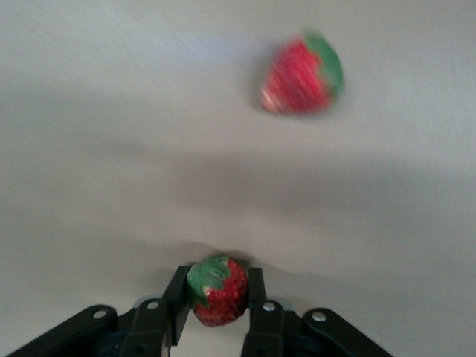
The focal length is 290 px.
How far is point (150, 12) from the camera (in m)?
0.130
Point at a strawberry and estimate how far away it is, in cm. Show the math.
Position in the image: (217, 282)
Edges: (217, 256), (217, 325)
Size in pixels = 325 - 256 = 69 px
Physical size ≈ 3.2 cm
Depth = focal length * physical size / size in pixels = 290 * 3.2 / 69 = 13.4 cm
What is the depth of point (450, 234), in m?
0.155
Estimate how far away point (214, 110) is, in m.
0.141
